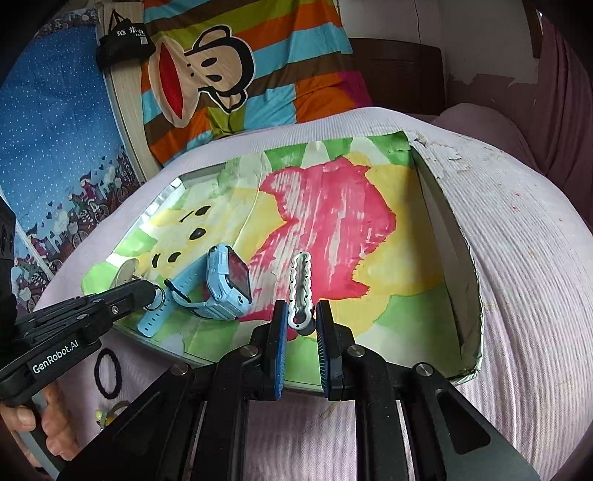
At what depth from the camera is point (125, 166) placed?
0.91 metres

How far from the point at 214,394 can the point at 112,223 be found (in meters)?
0.38

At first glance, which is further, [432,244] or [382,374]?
[432,244]

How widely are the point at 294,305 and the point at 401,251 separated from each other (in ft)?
0.33

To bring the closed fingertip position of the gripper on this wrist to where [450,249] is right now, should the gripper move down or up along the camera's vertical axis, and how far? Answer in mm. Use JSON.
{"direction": "up", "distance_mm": 36}

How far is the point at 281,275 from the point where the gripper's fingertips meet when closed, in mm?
52

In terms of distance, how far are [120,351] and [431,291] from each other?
27.1 cm

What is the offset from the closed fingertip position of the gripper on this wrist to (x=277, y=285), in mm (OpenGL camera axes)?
(-17, 9, -42)

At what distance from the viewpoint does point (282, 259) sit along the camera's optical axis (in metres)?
0.19

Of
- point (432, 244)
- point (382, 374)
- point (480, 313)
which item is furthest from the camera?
point (432, 244)

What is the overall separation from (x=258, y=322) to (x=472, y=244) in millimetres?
175

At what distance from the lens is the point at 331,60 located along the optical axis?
93.6 centimetres

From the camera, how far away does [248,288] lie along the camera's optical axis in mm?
164

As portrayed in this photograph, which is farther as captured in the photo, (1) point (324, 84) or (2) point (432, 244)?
(1) point (324, 84)

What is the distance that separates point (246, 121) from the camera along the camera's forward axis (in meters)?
1.02

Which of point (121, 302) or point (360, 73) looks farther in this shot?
point (360, 73)

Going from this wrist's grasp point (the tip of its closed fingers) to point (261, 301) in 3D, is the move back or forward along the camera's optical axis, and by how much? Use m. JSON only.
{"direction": "forward", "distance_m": 0.034}

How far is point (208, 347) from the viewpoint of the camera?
14.4 cm

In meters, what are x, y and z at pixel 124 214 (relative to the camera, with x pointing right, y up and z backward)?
(-0.288, 0.058, -0.295)

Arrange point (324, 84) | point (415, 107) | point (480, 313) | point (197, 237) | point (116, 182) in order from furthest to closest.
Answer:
point (415, 107)
point (324, 84)
point (116, 182)
point (197, 237)
point (480, 313)

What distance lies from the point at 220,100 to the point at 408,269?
4.358 ft

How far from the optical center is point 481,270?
0.411 ft

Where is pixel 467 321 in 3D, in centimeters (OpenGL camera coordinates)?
(9.1, -3.9, -9.4)

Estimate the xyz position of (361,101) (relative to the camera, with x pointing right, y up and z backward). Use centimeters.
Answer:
(33.7, 79.1, -99.4)

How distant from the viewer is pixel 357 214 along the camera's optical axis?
203mm

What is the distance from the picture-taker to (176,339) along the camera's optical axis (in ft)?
0.50

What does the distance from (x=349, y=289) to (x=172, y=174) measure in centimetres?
38.9
